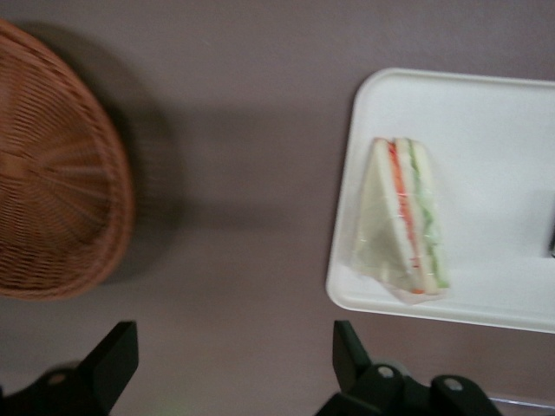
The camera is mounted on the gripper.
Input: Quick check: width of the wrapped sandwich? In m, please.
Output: 0.076
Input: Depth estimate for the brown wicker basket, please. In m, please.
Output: 0.377
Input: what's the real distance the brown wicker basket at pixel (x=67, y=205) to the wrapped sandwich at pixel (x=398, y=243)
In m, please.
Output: 0.363
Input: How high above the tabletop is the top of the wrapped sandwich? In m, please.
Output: 0.034
